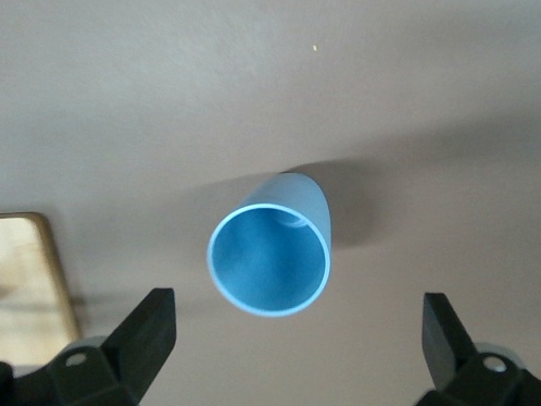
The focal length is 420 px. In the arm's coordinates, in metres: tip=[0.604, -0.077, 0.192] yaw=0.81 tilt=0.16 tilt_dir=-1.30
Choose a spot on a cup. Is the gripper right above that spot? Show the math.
Cup: at (268, 251)
Going straight down, the gripper lands at: (333, 176)
Error right in the picture ≈ -0.051 m
Error up in the picture ≈ -0.053 m
Picture right, in the arm's axes = (cos(yaw), sin(yaw)) = (cos(0.81), sin(0.81)) = (0.689, 0.724)
Picture up, in the arm's axes = (-sin(yaw), cos(yaw)) = (-0.724, 0.689)
Move = error right × picture right + error up × picture up = -0.051 × (0.689, 0.724) + (-0.053) × (-0.724, 0.689) = (0.003, -0.073) m
New position = tip + move = (0.604, -0.077) + (0.003, -0.073) = (0.607, -0.150) m
Length of the move = √(0.003² + (-0.073)²) = 0.073 m
Lined up (within 0.02 m)? 0.073 ≥ 0.02, so no
